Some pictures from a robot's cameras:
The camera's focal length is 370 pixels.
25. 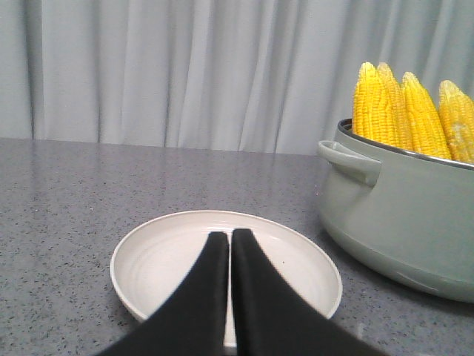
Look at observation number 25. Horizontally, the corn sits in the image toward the right.
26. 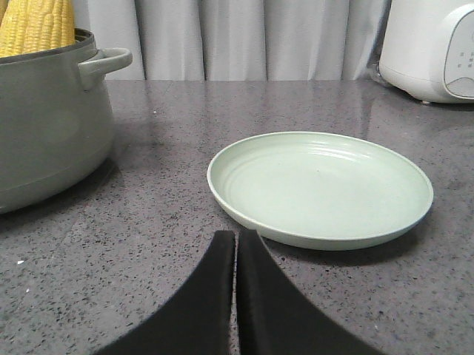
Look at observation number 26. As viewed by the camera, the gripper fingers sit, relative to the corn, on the right.
